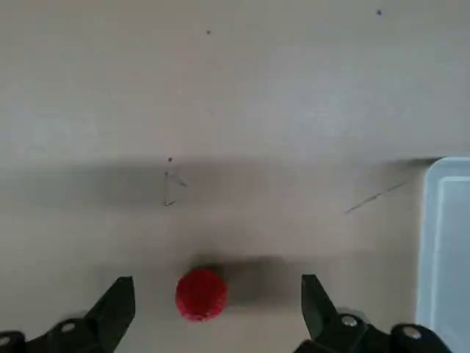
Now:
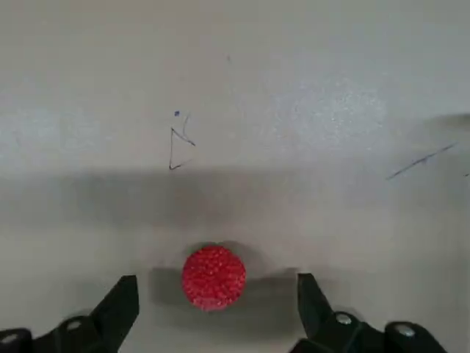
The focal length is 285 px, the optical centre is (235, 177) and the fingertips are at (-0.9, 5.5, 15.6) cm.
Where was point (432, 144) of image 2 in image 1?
[382, 184]
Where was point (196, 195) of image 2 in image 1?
[187, 226]
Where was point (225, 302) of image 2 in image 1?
[210, 316]
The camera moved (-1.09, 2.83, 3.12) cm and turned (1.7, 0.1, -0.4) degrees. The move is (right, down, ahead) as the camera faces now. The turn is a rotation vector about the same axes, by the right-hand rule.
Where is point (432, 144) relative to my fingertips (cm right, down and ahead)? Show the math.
In image 1: (382, 184)
Lens distortion: small
With the camera's turn undone = (382, 184) rotated by (-1.7, -0.1, 0.4) degrees = (381, 193)
Disparity in x = 381 - 432 = -51 px
Pixels from centre = 381 - 235 = 146 px
Depth = (focal length * move right - pixels from centre * move ahead) / disparity = (285 * (-1.09) - 146 * 3.12) / (-51) = (-310.65 - 455.52) / (-51) = -766.17 / (-51) = 15.0 cm
Right of the camera = (x - centre x) * depth / focal length = (432 - 235) * 15.0 / 285 = 10.4 cm
Down from the camera = (y - centre y) * depth / focal length = (144 - 177) * 15.0 / 285 = -1.7 cm
From the fingertips = (right, down, depth) - fingertips = (10.4, -1.7, 15.0) - (-0.9, 5.5, 15.6) = (11.3, -7.2, -0.6) cm
Between the fingers? no
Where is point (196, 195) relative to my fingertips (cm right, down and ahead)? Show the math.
In image 1: (187, 226)
Lens distortion: small
With the camera's turn undone = (187, 226) rotated by (-1.7, -0.1, 0.4) degrees = (186, 234)
Disparity in y = 234 - 195 = 39 px
Pixels from centre = 234 - 177 = 57 px
Depth = (focal length * move down - pixels from centre * move ahead) / disparity = (285 * 2.83 - 57 * 3.12) / 39 = (806.55 - 177.84) / 39 = 628.71 / 39 = 16.1 cm
Right of the camera = (x - centre x) * depth / focal length = (196 - 235) * 16.1 / 285 = -2.2 cm
Down from the camera = (y - centre y) * depth / focal length = (195 - 177) * 16.1 / 285 = 1.0 cm
From the fingertips = (right, down, depth) - fingertips = (-2.2, 1.0, 16.1) - (-0.9, 5.5, 15.6) = (-1.3, -4.5, 0.5) cm
Between the fingers? no
